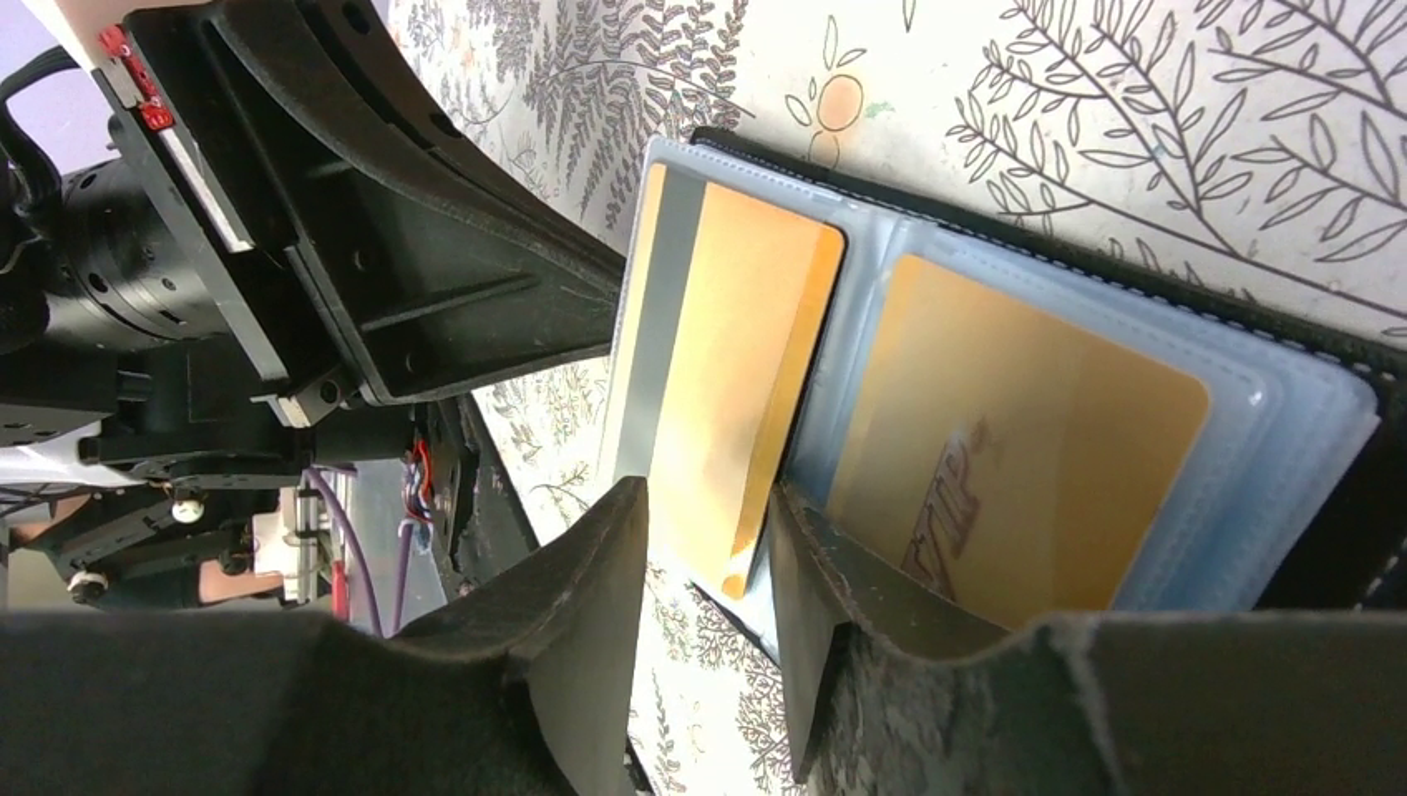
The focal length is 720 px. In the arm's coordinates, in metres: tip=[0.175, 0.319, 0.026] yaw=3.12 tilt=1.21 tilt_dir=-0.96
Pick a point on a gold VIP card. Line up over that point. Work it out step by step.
Gold VIP card: at (735, 261)
Spot straight below the gripper: (733, 491)
Offset right in the image ≈ 0.007 m
Offset up in the image ≈ 0.048 m
Image right, in the arm's axes = (cos(yaw), sin(yaw)) = (cos(3.12), sin(3.12)) = (-1.000, 0.022)
Image up, in the arm's axes = (-sin(yaw), cos(yaw)) = (-0.022, -1.000)
Move = offset right × image right + offset up × image up = 0.007 × (-1.000, 0.022) + 0.048 × (-0.022, -1.000) = (-0.008, -0.048) m
Goal = tip + move = (0.175, 0.319) + (-0.008, -0.048) = (0.167, 0.271) m
Length of the move = √((-0.008)² + (-0.048)²) = 0.049 m
Lined up already (within 0.02 m)? 0.049 ≥ 0.02, so no
